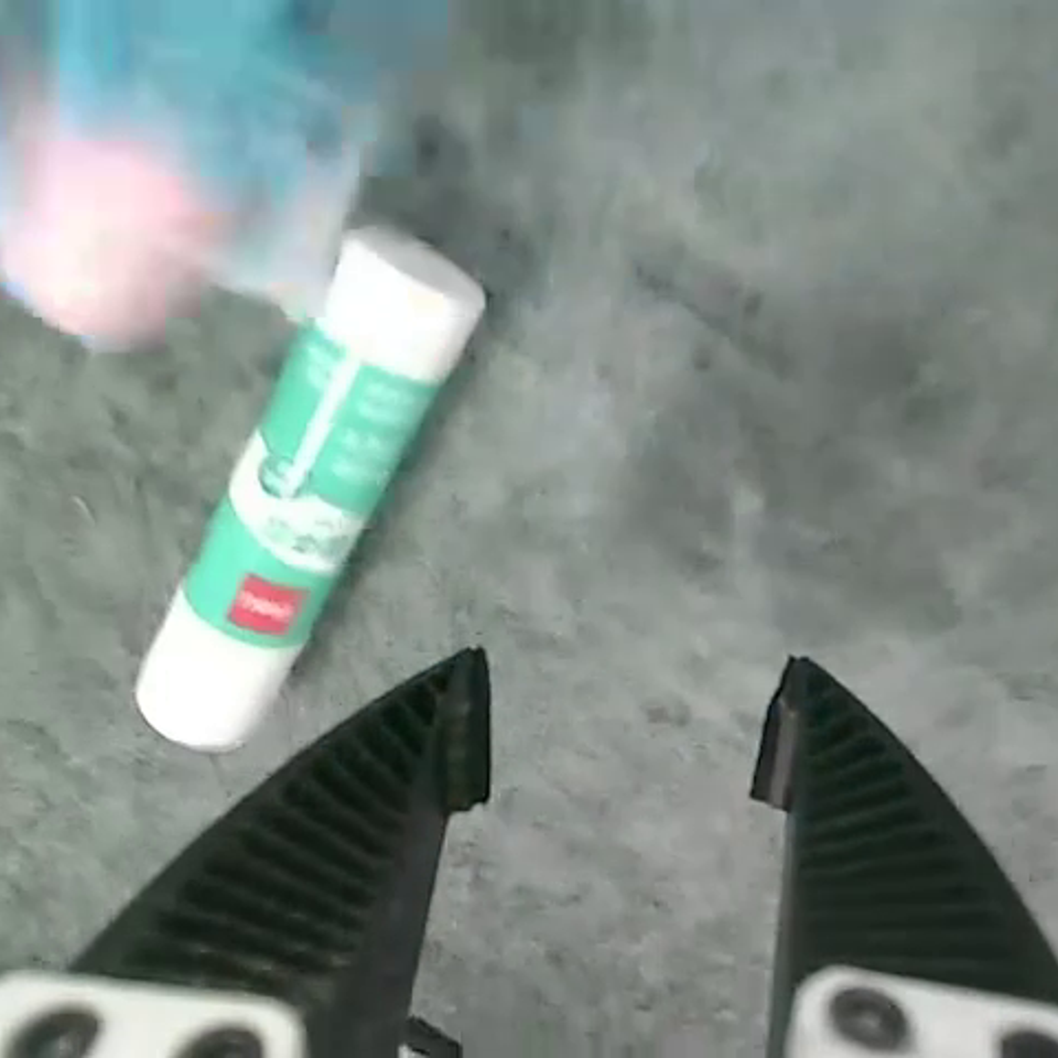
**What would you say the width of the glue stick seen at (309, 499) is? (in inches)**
Just about 0.8 inches.

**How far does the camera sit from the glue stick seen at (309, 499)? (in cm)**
The camera is 13.7 centimetres from the glue stick seen at (309, 499).

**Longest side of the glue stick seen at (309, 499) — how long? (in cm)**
Somewhere around 8.4 centimetres.

